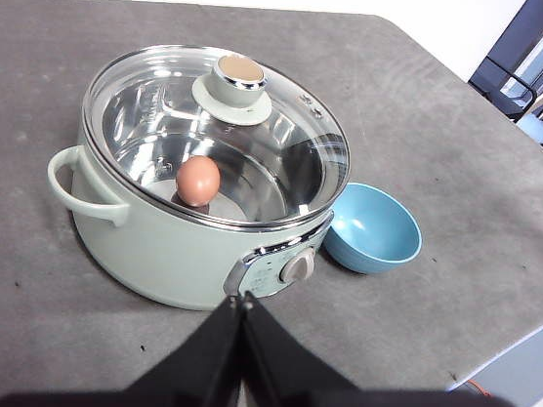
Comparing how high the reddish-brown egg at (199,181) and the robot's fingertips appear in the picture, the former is higher.
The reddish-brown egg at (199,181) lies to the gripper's left.
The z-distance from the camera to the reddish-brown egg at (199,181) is 0.416 metres.
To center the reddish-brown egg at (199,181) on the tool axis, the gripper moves 0.039 metres to the left and 0.043 metres down.
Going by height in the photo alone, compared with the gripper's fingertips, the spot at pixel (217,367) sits lower.
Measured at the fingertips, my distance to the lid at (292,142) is 0.361 metres.
